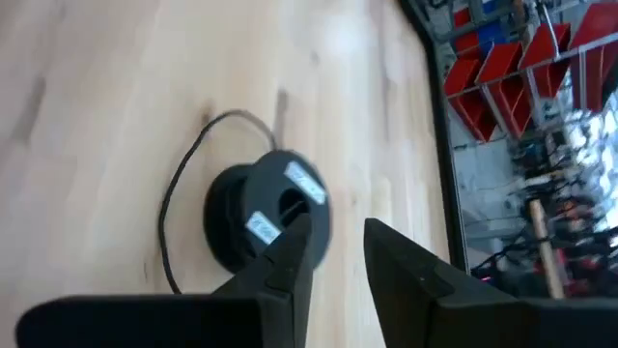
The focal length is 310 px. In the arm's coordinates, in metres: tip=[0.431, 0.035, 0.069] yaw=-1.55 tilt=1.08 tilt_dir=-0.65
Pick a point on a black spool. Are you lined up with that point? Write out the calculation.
Black spool: at (266, 191)
Where the gripper would land if lowered straight down: (237, 247)
Gap right in the picture: about 0.001 m
Gap up in the picture: about 0.024 m
Picture right, in the arm's axes = (cos(yaw), sin(yaw)) = (cos(-1.55), sin(-1.55)) = (0.021, -1.000)
Picture up, in the arm's axes = (-sin(yaw), cos(yaw)) = (1.000, 0.021)
Move = gap right * picture right + gap up * picture up = 0.001 * (0.021, -1.000) + 0.024 * (1.000, 0.021) = (0.024, 0.000) m
Goal = tip + move = (0.431, 0.035) + (0.024, 0.000) = (0.455, 0.035) m
Length of the move = sqrt(0.024^2 + 0.000^2) = 0.024 m
Lined up (within 0.02 m)? 0.024 >= 0.02, so no
